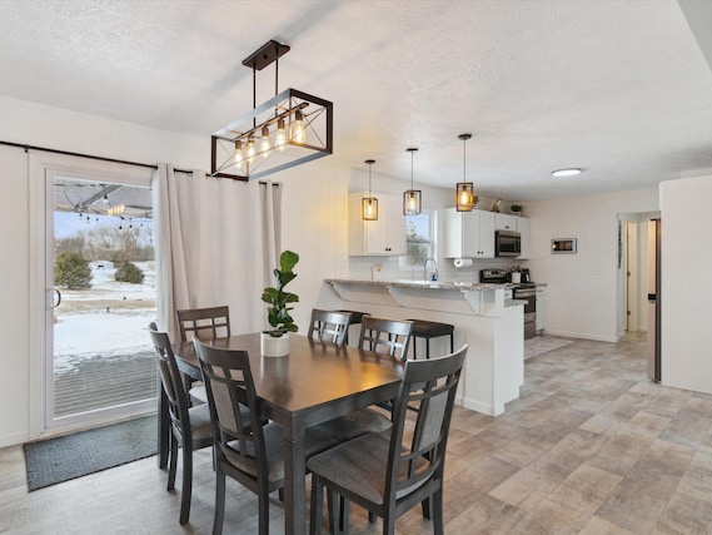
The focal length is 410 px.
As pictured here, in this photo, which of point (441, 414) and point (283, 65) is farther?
point (283, 65)

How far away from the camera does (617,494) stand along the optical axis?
7.76 feet

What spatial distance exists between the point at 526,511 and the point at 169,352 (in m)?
2.04

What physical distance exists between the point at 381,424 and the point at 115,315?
8.64 ft

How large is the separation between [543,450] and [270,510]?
190 centimetres

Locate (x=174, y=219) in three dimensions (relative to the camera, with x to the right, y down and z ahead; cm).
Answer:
(-156, -41, 351)

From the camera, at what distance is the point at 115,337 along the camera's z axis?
356 centimetres

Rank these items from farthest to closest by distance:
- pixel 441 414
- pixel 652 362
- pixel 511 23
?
pixel 652 362 > pixel 511 23 > pixel 441 414

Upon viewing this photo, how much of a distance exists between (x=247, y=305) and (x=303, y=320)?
0.84m

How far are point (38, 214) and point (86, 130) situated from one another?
2.49 ft

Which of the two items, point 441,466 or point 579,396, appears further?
point 579,396

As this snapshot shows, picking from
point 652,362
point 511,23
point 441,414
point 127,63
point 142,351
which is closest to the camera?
point 441,414

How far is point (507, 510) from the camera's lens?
220 cm

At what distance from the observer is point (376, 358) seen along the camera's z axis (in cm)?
236

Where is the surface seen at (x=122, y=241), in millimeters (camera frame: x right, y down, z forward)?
(-2046, -230, 3567)

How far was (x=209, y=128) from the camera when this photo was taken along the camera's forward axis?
11.9ft

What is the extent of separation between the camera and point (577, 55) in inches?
92.3

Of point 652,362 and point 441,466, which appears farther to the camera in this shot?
point 652,362

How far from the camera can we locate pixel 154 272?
3709mm

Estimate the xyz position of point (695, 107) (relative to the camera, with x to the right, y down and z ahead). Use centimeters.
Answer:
(256, -121, 315)

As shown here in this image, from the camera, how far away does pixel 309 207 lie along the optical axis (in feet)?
15.5

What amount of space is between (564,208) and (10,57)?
7407mm

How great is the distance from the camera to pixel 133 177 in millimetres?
3512
